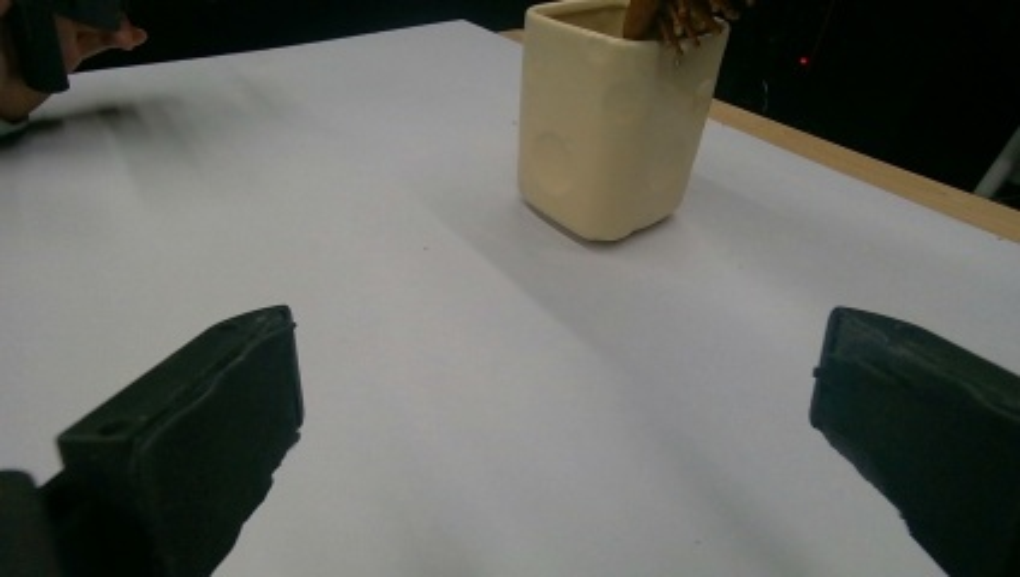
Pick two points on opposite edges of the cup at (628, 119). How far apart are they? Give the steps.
Actual size: about 9.5 cm
Endpoints: (519, 116), (702, 122)
Size in the image = sqrt((702 - 519)^2 + (122 - 116)^2) = 183 px
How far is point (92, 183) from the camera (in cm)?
32.9
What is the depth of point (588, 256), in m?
0.288
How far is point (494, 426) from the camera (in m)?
0.201
